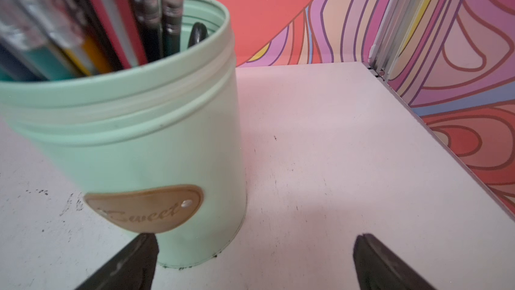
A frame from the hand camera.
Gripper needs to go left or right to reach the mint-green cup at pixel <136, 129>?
left
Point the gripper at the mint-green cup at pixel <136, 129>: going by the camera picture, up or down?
up
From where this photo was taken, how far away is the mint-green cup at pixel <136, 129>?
7.3 cm
